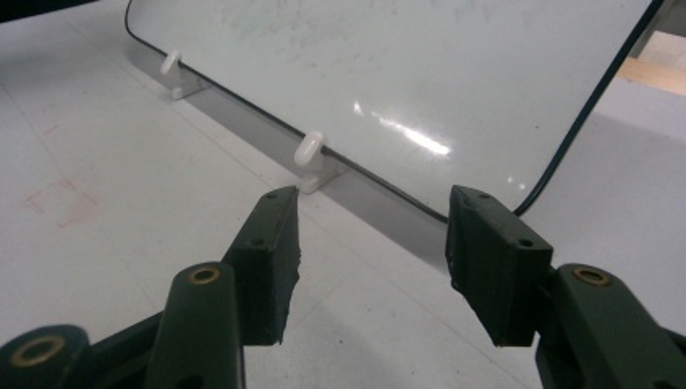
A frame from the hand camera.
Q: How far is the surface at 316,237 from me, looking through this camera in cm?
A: 20.1 centimetres.
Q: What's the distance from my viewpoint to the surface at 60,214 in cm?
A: 21.9 centimetres.
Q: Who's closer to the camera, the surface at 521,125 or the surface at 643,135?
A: The surface at 521,125.
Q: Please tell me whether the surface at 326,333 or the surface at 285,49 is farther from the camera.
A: The surface at 285,49.
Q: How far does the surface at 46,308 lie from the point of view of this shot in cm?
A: 17.6 centimetres.
